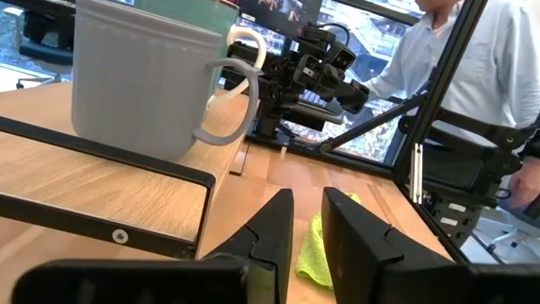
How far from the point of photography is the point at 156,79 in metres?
0.191

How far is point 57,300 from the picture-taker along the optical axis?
0.036 metres

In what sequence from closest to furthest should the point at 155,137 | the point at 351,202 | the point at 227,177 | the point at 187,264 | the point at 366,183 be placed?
the point at 187,264 → the point at 351,202 → the point at 155,137 → the point at 227,177 → the point at 366,183

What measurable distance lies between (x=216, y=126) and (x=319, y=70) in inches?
13.21

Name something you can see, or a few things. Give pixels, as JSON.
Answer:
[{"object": "person", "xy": [466, 62]}]

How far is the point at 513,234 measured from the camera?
10.089 ft

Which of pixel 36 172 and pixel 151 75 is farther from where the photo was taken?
pixel 151 75

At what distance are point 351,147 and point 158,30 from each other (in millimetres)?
729

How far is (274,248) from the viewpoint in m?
0.063

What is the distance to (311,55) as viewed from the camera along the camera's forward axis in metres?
0.630

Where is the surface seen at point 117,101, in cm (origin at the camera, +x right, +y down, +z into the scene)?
(-9.5, -3.1, 19.3)

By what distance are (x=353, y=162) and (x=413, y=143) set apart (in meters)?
0.154

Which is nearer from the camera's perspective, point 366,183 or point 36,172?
point 36,172

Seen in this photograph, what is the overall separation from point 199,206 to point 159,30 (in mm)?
105

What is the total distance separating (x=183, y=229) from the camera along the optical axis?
0.499ft

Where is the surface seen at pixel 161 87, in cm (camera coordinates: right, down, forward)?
(-6.8, -4.1, 19.4)

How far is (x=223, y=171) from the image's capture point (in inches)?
9.09

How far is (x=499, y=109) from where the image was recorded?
77.4 cm
